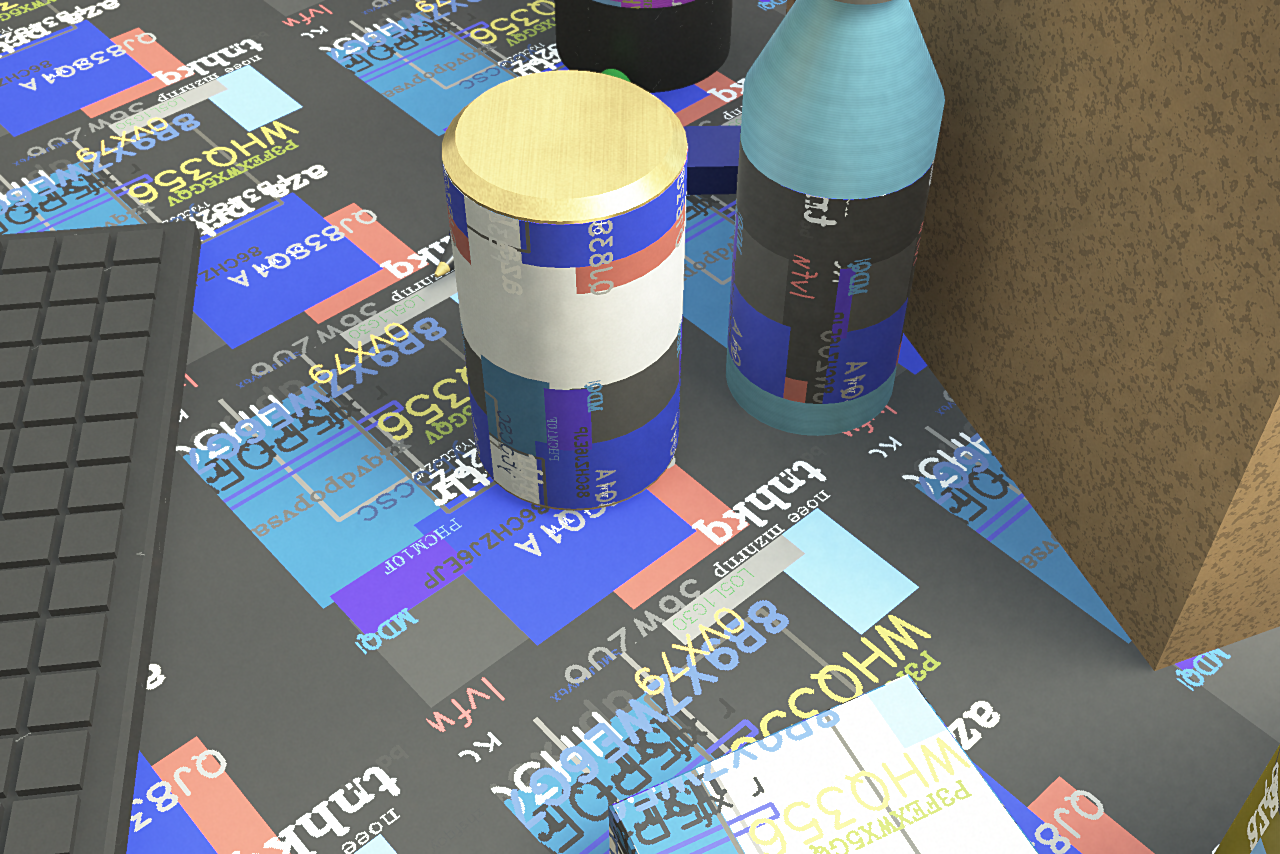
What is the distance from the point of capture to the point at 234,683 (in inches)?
16.47

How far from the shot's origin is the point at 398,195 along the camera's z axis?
1.873 ft

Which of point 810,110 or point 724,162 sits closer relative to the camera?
point 810,110

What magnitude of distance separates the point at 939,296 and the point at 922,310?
15 mm

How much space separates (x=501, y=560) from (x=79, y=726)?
0.417 feet

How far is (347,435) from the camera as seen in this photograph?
0.484m

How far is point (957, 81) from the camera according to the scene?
1.438 feet

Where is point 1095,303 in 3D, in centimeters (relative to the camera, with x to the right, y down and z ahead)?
(12.4, -3.4, 40.1)

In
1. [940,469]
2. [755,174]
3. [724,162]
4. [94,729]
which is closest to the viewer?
[94,729]

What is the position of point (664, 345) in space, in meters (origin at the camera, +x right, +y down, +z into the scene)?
(0.007, -0.024, 0.426)

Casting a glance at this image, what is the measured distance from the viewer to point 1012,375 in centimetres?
45.4

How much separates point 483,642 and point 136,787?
101 mm

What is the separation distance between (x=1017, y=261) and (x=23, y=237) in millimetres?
348

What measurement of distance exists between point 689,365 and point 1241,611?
0.192 metres

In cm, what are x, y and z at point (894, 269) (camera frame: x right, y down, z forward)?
(7.6, -4.7, 44.1)

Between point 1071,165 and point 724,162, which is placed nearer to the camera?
point 1071,165

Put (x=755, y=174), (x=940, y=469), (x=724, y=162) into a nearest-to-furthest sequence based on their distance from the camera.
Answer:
(x=755, y=174)
(x=940, y=469)
(x=724, y=162)

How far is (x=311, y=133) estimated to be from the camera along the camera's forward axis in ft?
1.964

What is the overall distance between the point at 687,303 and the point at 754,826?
0.734 ft

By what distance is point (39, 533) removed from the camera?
43.4cm

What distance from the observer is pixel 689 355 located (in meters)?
0.510

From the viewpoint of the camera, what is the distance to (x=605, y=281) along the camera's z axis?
391 mm
